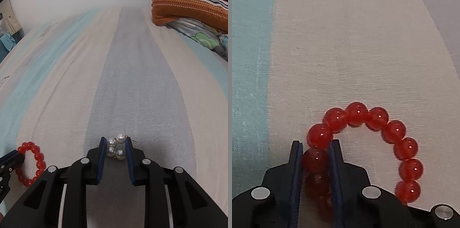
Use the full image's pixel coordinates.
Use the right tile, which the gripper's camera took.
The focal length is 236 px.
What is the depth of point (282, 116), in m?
0.134
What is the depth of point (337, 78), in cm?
15.2
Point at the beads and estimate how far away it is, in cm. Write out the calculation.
Position in the image: (357, 115)
Edges: (354, 102), (360, 125)
Apparent size = √((360 − 354)² + (125 − 102)²) = 24 px
Actual size ≈ 1.4 cm
Depth = focal length × actual size ÷ apparent size = 236 × 1.4 ÷ 24 = 13.8 cm
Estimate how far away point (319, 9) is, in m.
0.182
